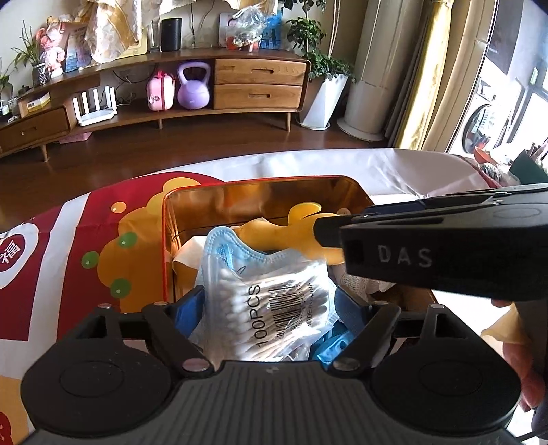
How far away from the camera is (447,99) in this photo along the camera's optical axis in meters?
1.19

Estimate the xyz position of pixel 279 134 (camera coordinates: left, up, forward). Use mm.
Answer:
(-51, 563, 1479)

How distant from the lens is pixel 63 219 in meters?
0.24

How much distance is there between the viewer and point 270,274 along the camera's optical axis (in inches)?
6.36

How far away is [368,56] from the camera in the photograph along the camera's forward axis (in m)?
1.24

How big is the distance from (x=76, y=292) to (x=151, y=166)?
43.54 inches

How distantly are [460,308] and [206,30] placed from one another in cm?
170.8

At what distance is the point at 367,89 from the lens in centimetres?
137.7

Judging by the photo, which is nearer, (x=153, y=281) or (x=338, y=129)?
(x=153, y=281)

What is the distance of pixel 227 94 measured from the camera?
1220 mm

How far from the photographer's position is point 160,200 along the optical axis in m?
0.28

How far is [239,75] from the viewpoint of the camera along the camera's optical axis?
1152 mm

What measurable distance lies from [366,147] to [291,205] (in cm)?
150.7

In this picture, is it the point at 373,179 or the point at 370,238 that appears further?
the point at 373,179

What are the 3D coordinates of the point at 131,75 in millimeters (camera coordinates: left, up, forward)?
(859, 937, 1201)

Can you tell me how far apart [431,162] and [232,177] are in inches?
13.76

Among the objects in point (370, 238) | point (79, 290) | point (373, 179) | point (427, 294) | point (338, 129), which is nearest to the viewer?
point (370, 238)

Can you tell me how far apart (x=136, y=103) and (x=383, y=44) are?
5.035ft

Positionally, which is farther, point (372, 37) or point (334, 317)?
point (372, 37)

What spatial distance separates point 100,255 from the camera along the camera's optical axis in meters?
0.21

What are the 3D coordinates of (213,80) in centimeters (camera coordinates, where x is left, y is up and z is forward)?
(29.4, 75.6, 113.8)

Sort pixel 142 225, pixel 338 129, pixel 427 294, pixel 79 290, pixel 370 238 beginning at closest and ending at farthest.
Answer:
pixel 370 238 → pixel 427 294 → pixel 79 290 → pixel 142 225 → pixel 338 129

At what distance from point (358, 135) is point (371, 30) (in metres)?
0.73
